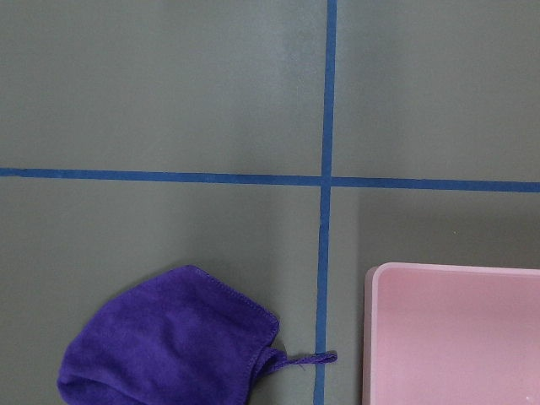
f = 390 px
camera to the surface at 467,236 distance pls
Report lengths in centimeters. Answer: Roughly 38.0 centimeters.
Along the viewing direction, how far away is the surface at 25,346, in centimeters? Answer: Roughly 41.6 centimeters.
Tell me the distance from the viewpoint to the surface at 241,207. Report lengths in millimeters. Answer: Roughly 405 millimeters.
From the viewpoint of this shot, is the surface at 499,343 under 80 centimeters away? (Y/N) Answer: Y.
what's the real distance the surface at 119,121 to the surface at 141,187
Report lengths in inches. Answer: Roughly 3.1 inches.
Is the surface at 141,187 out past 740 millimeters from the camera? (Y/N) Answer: N.
